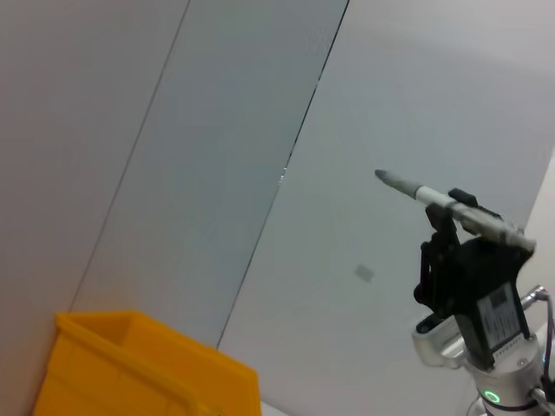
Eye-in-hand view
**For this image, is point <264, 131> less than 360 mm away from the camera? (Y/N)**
N

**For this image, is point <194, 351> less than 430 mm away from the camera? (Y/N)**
N

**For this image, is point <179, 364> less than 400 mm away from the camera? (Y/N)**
N

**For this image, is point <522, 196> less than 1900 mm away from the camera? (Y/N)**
Y

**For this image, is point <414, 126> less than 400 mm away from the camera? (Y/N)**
N

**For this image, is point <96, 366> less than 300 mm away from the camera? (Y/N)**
N

